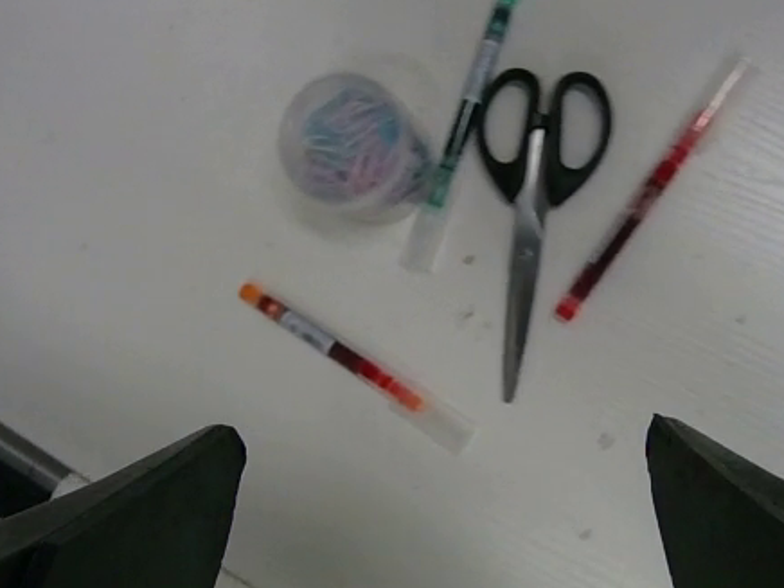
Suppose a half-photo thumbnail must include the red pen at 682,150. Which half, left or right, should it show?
Right

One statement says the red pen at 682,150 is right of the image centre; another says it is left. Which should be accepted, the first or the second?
The first

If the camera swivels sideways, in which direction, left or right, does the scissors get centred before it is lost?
Right

